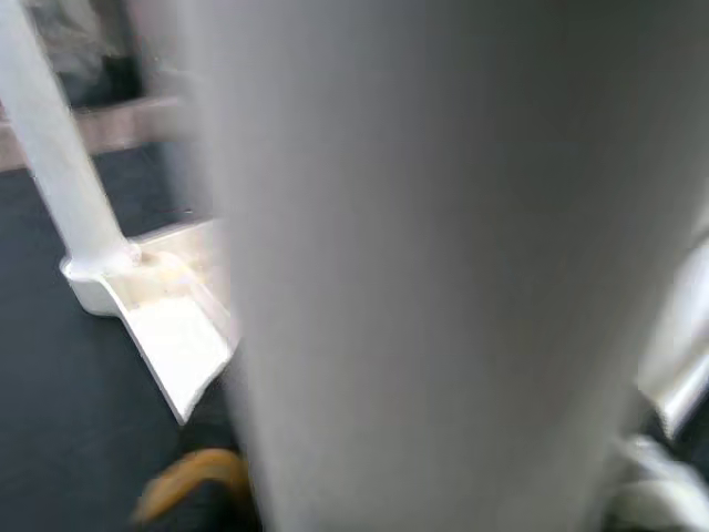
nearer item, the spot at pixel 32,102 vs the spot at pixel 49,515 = spot at pixel 49,515
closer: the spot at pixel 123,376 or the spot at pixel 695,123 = spot at pixel 695,123
